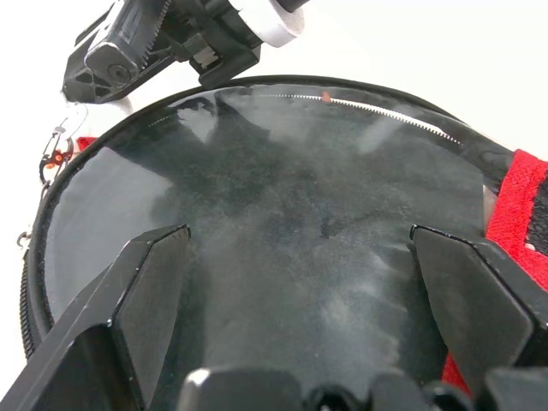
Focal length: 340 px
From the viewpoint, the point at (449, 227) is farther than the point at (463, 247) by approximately 0.039 m.
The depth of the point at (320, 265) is 0.110 m.
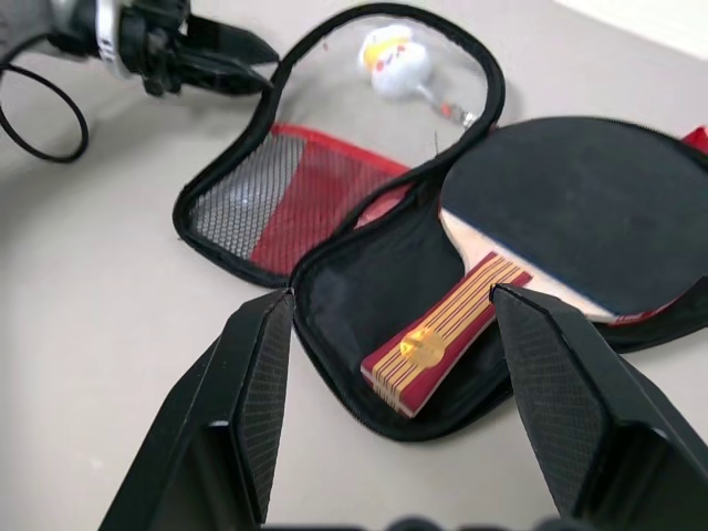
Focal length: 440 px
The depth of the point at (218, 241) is 0.282 m.
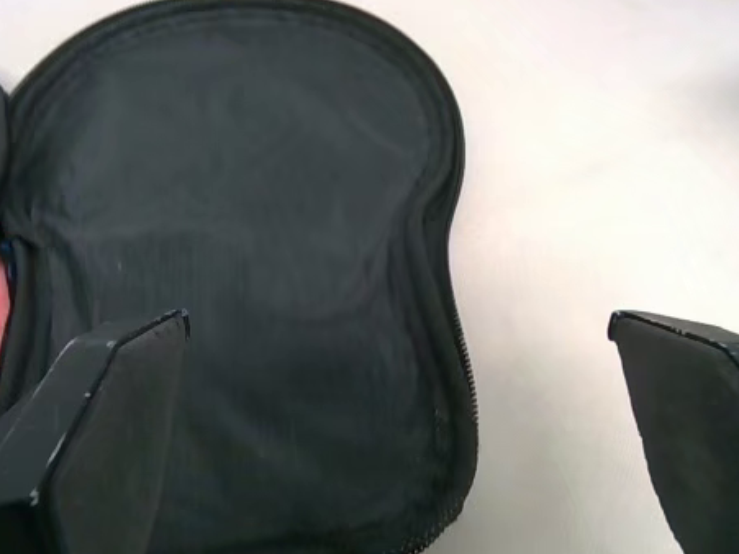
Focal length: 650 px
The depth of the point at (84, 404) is 0.066 m.
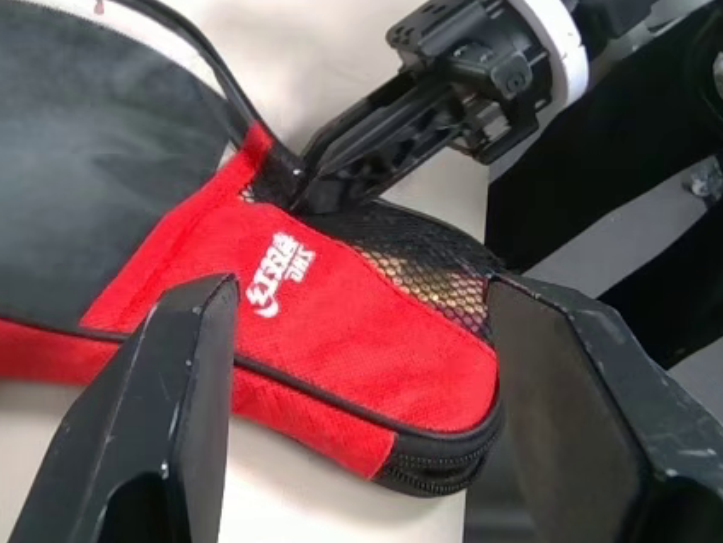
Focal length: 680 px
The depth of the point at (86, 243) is 0.211 m.
